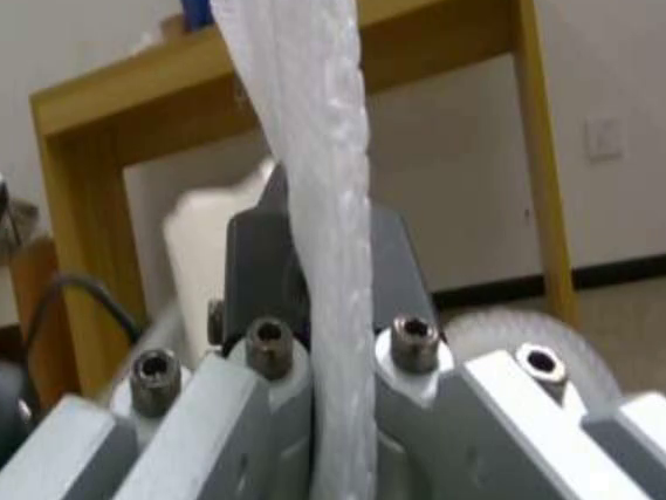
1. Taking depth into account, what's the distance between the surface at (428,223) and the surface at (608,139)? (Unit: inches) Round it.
Approx. 21 in
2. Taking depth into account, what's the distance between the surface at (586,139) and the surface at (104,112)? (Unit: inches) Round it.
Approx. 54 in
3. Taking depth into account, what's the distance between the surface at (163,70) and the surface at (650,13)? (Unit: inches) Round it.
Approx. 52 in
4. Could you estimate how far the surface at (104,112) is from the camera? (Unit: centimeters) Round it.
Approx. 147 cm
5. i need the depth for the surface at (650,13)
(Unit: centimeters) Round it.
Approx. 166 cm
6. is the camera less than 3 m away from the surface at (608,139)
Yes
